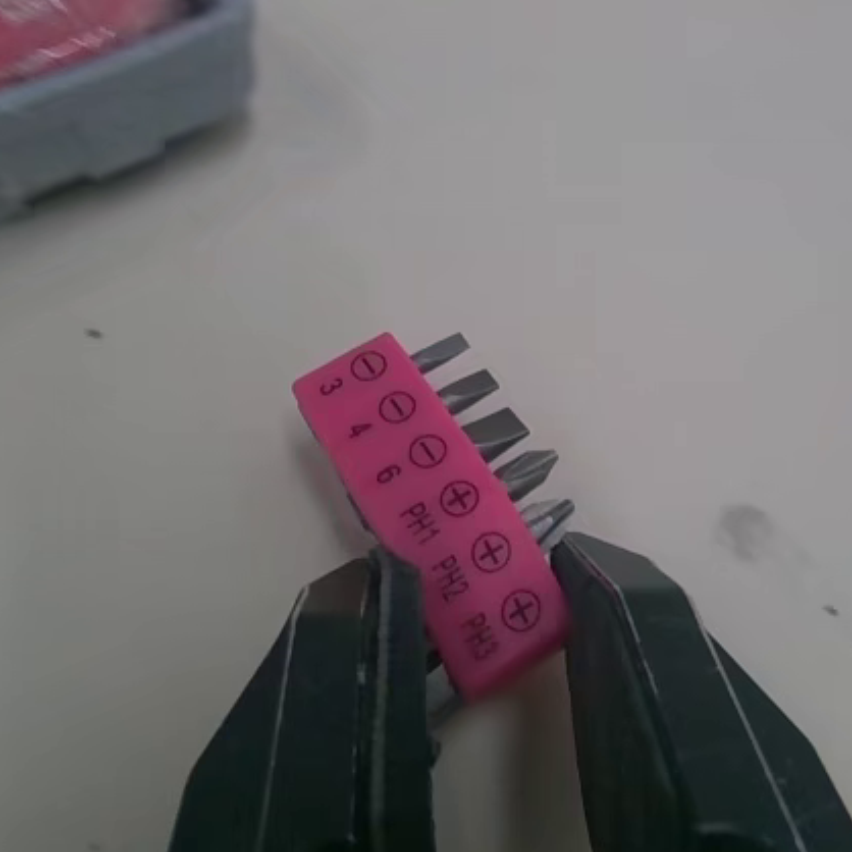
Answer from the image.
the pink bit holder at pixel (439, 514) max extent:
4.6 centimeters
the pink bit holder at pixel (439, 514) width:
1.6 centimeters
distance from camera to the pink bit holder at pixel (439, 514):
9.6 centimeters
